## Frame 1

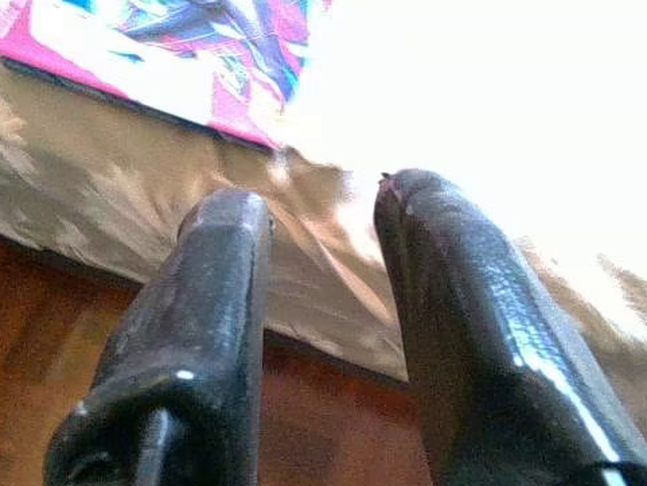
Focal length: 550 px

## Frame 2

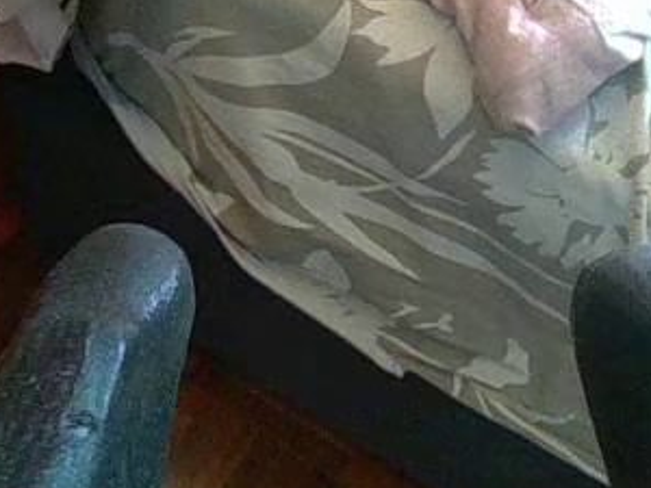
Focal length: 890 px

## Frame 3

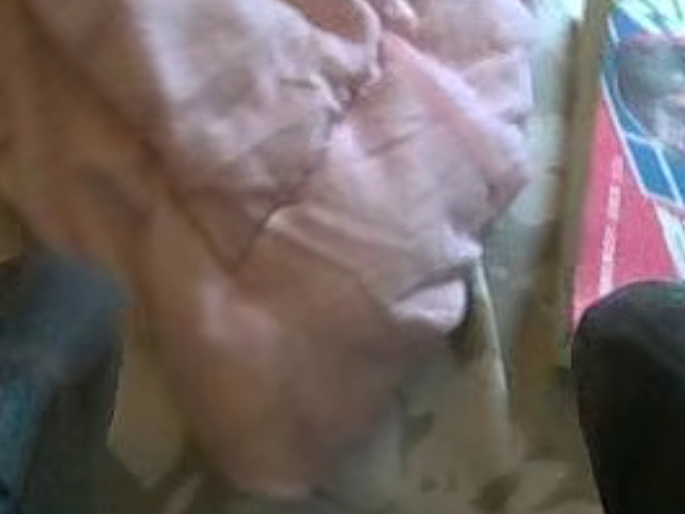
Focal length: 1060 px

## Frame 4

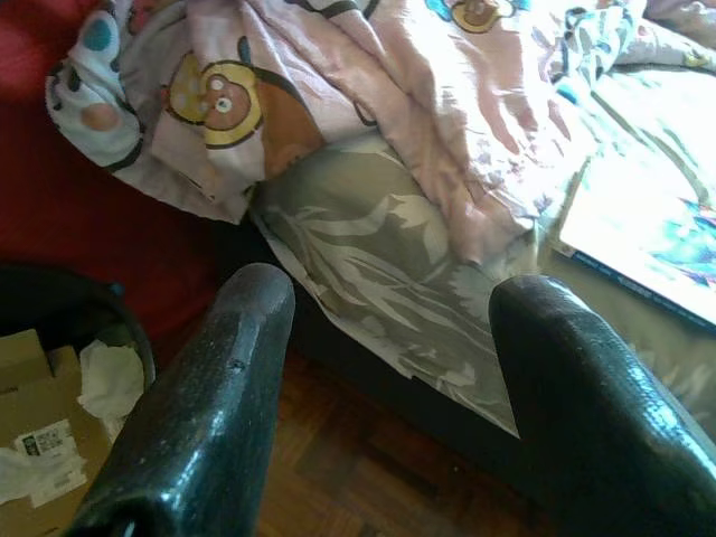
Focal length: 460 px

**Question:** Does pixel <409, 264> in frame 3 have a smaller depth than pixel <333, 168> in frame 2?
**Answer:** Yes.

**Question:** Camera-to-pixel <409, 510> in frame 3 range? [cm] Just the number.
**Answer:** 26.3

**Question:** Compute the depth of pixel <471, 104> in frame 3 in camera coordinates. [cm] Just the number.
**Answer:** 26.1

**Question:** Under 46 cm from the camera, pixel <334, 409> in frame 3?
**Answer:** Yes.

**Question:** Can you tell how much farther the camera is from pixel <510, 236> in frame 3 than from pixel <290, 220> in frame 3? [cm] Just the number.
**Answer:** 4.8

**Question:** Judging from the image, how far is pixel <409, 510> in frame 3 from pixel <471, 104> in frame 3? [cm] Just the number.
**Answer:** 10.2

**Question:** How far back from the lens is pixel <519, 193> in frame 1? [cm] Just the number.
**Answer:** 35.1

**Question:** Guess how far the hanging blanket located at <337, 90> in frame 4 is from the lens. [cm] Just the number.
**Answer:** 42.2

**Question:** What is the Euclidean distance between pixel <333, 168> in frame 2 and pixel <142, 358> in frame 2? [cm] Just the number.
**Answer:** 39.5

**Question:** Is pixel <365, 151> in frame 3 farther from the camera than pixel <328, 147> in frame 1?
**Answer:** No.

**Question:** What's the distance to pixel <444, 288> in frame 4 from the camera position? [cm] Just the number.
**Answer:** 45.0

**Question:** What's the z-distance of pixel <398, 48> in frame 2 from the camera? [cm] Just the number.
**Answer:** 40.9

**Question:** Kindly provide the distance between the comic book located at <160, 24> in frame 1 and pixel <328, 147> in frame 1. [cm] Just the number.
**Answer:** 13.9

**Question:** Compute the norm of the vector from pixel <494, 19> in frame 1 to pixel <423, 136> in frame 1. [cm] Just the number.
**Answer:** 10.9

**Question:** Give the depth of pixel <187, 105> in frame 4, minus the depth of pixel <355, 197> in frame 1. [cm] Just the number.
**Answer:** 6.2

